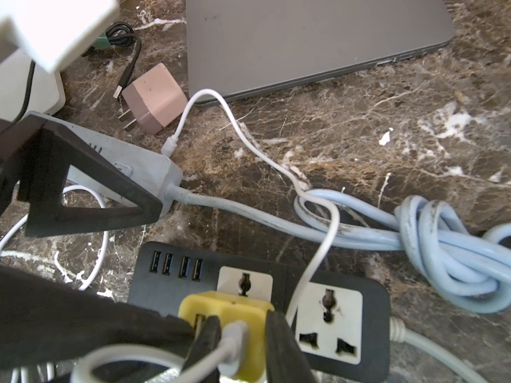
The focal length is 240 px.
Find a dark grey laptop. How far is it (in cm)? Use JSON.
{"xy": [280, 32], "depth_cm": 21.1}
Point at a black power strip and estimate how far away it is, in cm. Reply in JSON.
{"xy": [175, 272], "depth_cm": 15.9}
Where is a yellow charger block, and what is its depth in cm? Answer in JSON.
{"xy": [232, 308], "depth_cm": 10.3}
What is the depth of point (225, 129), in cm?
21.4
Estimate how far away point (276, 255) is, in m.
0.177
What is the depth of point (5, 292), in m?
0.055
